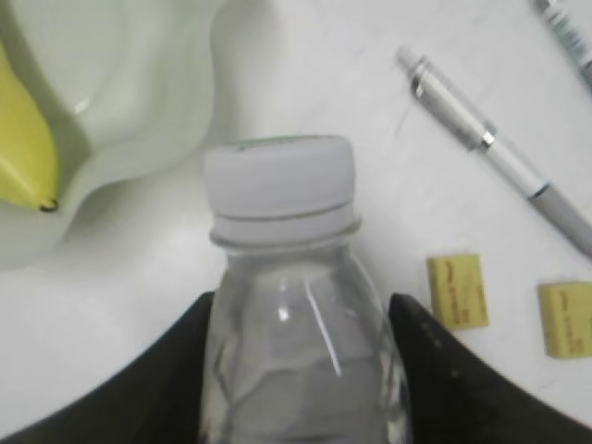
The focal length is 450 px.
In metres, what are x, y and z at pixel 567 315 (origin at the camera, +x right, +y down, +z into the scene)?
(0.123, 0.050, 0.208)

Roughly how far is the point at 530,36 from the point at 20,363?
0.290 metres

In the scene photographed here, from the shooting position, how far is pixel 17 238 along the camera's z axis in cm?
17.5

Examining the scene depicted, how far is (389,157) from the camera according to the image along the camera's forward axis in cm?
22.6

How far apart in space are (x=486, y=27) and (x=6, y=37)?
23.8 cm

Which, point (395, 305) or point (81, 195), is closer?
point (395, 305)

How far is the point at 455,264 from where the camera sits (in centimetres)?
20.9

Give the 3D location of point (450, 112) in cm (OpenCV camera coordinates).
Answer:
(7.8, -4.7, 23.1)

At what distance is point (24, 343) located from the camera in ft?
0.658

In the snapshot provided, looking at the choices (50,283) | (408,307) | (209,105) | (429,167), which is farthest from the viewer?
(429,167)

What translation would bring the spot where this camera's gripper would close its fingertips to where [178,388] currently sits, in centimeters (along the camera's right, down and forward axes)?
(-2.3, -0.3, -4.0)

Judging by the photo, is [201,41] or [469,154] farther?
[469,154]

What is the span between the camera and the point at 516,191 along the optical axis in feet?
0.746

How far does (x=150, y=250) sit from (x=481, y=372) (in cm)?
16.3

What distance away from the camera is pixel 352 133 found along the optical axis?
8.91 inches

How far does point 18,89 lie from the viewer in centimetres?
18.8

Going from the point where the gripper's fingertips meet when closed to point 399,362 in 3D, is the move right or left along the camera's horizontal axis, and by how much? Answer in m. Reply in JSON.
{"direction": "right", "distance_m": 0.021}

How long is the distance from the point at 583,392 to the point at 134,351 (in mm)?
207

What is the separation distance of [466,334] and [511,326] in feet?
0.072

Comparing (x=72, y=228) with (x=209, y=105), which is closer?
(x=209, y=105)

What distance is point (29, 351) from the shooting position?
20.0 centimetres

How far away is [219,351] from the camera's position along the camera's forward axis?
0.106 metres

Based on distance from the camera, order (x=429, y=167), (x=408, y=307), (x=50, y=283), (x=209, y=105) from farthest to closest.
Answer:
1. (x=429, y=167)
2. (x=50, y=283)
3. (x=209, y=105)
4. (x=408, y=307)

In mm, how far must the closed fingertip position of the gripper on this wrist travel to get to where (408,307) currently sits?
29

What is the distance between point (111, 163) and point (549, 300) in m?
0.201

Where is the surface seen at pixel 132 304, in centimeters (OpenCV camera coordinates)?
(-7.4, 4.5, 20.6)

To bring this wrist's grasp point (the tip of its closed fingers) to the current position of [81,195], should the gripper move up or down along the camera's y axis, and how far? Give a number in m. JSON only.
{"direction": "up", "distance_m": 0.039}
